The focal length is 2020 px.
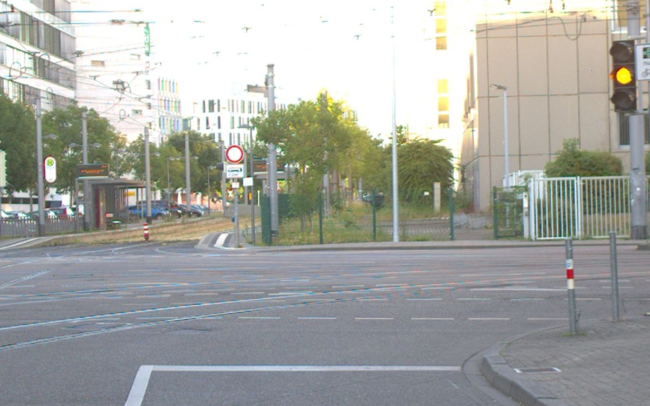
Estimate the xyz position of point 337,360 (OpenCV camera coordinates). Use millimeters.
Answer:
(127, 1503, 19399)

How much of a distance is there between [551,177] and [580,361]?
47.7 metres

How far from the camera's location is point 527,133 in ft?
262

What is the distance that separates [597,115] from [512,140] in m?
3.43

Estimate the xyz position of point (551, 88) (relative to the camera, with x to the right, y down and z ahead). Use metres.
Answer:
(8.91, -4.46, 80.03)

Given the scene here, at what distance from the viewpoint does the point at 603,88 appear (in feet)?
262

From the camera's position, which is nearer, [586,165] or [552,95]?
[586,165]

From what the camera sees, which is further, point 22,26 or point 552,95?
point 552,95

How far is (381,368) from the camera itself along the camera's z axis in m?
18.7

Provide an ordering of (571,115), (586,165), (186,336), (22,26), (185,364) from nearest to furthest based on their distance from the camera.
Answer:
(185,364)
(186,336)
(22,26)
(586,165)
(571,115)

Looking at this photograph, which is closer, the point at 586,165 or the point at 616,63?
the point at 586,165

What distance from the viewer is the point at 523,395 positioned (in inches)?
632

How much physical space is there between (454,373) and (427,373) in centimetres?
24

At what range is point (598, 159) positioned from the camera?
67.5 meters

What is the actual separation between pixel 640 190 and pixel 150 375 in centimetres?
5150

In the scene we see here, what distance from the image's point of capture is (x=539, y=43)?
263 feet

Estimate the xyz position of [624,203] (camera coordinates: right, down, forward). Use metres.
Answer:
(9.93, 0.03, 67.25)

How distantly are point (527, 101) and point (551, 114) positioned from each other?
105 cm

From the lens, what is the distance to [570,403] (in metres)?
14.8

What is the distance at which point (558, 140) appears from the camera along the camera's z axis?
7990 cm

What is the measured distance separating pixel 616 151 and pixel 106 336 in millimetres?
46784

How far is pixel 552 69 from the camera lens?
79984 mm

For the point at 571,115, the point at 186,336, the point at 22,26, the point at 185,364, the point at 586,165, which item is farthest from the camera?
the point at 571,115
